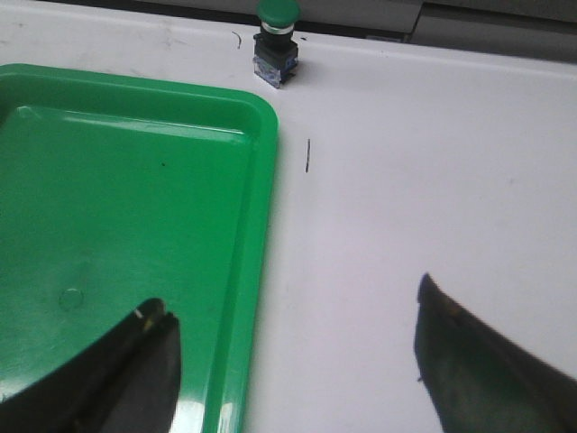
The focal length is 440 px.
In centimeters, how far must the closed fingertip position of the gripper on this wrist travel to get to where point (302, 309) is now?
21.7

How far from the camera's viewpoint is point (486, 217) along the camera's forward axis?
384 millimetres

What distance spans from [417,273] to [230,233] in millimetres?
152

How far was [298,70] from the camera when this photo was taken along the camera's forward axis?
45.9cm

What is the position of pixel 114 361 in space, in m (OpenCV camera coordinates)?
(-0.031, 0.028, 0.082)

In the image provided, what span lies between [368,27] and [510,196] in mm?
237

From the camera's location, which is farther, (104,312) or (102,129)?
(102,129)

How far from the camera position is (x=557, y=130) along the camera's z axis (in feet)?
1.456

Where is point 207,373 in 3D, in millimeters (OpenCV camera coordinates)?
(-52, 112, 298)

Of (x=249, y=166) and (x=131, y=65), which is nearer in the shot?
(x=249, y=166)

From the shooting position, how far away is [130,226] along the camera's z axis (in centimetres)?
34.9

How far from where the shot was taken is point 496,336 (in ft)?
0.287

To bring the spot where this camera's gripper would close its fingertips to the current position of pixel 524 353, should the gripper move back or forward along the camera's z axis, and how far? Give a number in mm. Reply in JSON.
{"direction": "back", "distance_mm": 34}

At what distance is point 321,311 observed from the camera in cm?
32.9

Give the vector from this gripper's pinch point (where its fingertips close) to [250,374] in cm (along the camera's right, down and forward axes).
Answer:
(-2.7, 8.2, 18.5)

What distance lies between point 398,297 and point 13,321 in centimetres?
27.5

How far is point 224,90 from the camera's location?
39.2 centimetres

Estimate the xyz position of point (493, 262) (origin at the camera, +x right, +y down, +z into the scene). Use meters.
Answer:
(0.168, 0.046, 0.362)

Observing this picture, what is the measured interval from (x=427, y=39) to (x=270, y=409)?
416 mm

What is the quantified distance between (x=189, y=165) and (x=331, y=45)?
215 millimetres

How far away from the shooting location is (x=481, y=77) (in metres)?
0.476

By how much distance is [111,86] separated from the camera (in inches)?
15.12

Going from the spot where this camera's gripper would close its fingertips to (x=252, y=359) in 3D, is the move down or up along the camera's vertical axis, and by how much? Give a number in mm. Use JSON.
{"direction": "down", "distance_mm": 74}

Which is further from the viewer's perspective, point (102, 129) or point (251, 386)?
point (102, 129)

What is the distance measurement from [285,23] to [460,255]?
0.245 metres

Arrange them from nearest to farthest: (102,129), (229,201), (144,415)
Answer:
1. (144,415)
2. (229,201)
3. (102,129)

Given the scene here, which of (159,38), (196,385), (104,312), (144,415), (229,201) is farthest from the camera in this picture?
(159,38)
